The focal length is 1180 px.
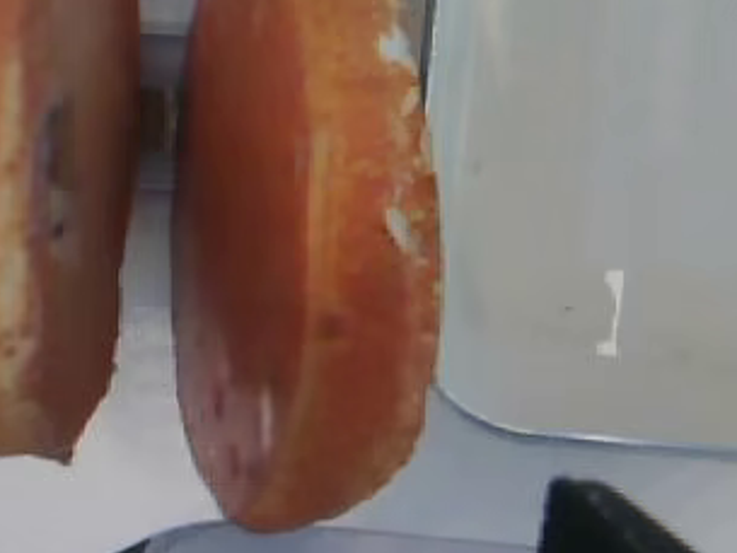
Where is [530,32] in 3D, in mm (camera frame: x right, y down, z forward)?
(31, -47, 235)

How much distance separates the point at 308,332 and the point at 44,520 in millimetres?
139

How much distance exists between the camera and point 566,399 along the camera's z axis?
0.797ft

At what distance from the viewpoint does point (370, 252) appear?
0.146 meters

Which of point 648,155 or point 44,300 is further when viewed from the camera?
point 648,155

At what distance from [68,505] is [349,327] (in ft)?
0.451

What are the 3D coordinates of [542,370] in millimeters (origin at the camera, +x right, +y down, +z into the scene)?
(35, 19, 250)

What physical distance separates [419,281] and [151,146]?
0.103 metres

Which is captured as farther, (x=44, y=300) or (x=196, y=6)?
(x=196, y=6)

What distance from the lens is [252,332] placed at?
16.6 centimetres

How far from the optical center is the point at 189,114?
0.206 meters

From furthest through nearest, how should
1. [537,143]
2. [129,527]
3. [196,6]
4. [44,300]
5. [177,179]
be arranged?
1. [129,527]
2. [537,143]
3. [177,179]
4. [196,6]
5. [44,300]

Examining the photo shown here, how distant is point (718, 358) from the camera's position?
0.254 metres

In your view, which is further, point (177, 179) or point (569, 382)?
point (569, 382)

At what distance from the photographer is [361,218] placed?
0.478ft

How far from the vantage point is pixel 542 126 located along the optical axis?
24.0 cm

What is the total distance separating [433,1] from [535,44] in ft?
0.071

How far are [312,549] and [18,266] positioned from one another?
373 millimetres

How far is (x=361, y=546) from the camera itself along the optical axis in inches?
19.61

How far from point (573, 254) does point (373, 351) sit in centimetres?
10.9

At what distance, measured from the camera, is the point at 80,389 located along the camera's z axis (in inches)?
6.91

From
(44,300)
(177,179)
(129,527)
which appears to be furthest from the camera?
(129,527)

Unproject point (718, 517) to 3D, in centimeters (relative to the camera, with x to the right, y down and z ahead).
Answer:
(7.3, 5.1, 26.4)
